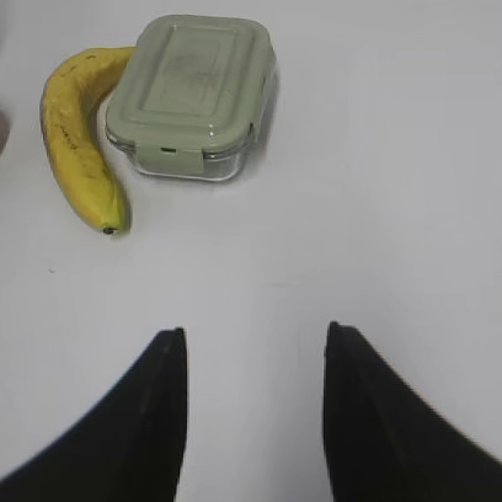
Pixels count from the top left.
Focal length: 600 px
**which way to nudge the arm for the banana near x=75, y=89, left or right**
The answer is left.

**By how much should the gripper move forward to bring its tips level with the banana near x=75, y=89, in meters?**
0.350m from the fingertips.

